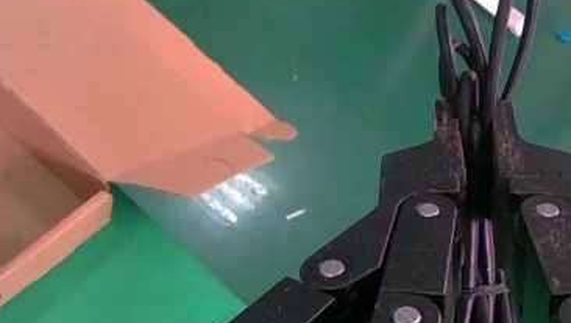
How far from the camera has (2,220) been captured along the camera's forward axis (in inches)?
19.57

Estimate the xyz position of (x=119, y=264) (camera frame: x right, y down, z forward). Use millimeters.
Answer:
(-109, 69, 502)

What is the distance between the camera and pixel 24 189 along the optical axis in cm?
51.0

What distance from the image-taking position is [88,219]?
46.3cm

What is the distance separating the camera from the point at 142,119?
0.557 meters

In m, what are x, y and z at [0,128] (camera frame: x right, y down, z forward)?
(-0.195, -0.025, 0.529)

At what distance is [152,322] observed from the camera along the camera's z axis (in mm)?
488

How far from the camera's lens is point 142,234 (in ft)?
1.690

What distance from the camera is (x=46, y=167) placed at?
521 millimetres

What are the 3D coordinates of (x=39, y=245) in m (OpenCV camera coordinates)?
(-0.138, 0.048, 0.435)

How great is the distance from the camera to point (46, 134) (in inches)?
19.53

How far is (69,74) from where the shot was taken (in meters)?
0.559
